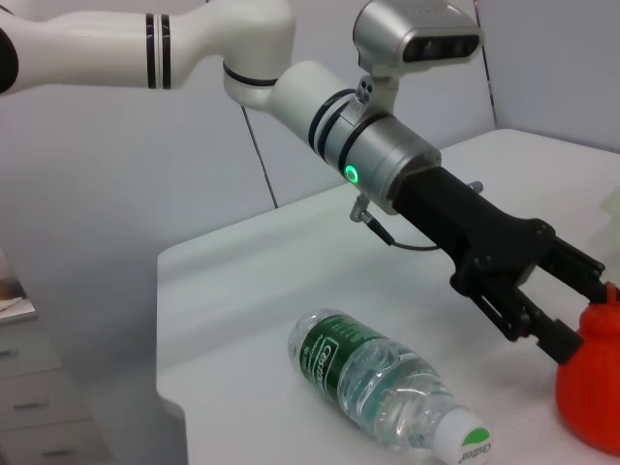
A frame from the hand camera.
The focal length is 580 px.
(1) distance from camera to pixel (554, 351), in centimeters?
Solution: 34
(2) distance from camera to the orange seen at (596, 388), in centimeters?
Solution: 33
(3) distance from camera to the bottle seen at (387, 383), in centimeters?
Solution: 37
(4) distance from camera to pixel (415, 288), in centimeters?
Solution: 58
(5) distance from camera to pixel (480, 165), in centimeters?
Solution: 87
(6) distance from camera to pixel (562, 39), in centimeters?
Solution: 79
